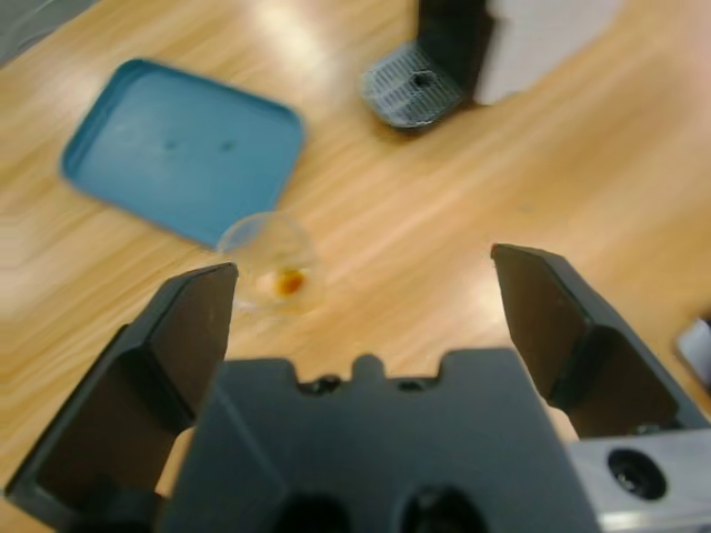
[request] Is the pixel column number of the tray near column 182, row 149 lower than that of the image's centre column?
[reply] yes
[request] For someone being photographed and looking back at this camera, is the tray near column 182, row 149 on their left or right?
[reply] right
